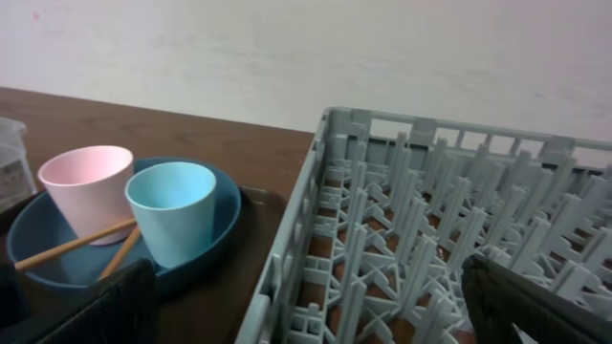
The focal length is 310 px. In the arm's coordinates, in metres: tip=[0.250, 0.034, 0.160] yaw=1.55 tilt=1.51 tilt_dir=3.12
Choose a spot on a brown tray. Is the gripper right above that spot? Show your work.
Brown tray: pixel (203, 311)
Spot straight below the gripper: below the picture
Gap right in the picture ~ -0.080 m
Gap up in the picture ~ 0.109 m
Picture right, in the arm's axes = (cos(yaw), sin(yaw)) = (cos(1.55), sin(1.55)) = (0.021, 1.000)
Picture up, in the arm's axes = (-sin(yaw), cos(yaw)) = (-1.000, 0.021)
Move = gap right * picture right + gap up * picture up = -0.080 * (0.021, 1.000) + 0.109 * (-1.000, 0.021) = (-0.111, -0.078) m
Target = tip + move = (0.250, 0.034) + (-0.111, -0.078) = (0.139, -0.044) m
Distance to move = sqrt((-0.111)**2 + (-0.078)**2) = 0.136 m
Lined up (within 0.02 m)? 0.136 >= 0.02, so no
